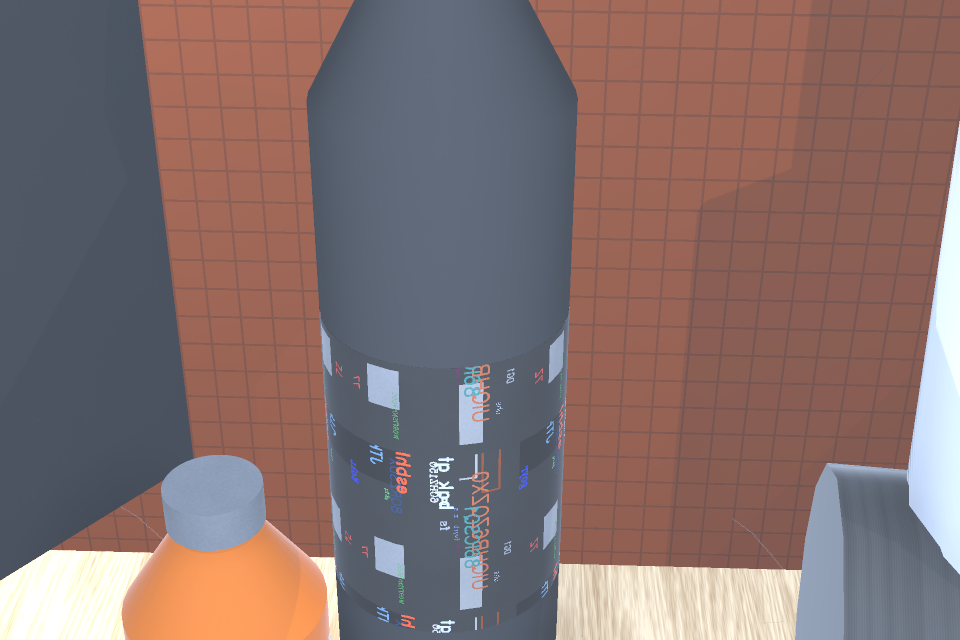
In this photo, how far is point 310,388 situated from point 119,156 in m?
0.26

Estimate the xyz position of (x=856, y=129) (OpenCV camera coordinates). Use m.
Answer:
(0.157, -0.080, 0.600)

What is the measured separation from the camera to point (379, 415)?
19.11 inches

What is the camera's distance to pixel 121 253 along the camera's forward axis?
450 mm

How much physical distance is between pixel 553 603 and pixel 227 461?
17.5cm

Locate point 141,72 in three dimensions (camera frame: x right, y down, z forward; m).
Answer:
(-0.102, -0.075, 0.433)

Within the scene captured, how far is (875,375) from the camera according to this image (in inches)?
26.03

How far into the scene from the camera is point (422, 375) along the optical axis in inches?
18.55

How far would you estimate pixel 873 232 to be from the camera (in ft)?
2.05

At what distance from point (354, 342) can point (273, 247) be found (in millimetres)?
174

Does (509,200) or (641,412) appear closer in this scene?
(509,200)

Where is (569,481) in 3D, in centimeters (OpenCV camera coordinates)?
(4.3, 7.8, 69.8)

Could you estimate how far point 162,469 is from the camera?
0.50m

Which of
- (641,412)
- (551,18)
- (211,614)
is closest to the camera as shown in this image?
(211,614)

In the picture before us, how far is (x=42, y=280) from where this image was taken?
429 mm

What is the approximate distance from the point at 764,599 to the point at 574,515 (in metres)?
0.13

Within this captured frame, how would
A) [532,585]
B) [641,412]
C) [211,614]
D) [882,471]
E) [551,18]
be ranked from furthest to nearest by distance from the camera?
[641,412], [551,18], [532,585], [211,614], [882,471]

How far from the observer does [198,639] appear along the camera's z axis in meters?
0.42

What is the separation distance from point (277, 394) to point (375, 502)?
185mm

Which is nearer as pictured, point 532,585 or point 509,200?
point 509,200

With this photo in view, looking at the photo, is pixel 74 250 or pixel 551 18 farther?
pixel 551 18

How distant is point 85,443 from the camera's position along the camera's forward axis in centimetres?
46.4

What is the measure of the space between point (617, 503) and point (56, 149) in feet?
1.22
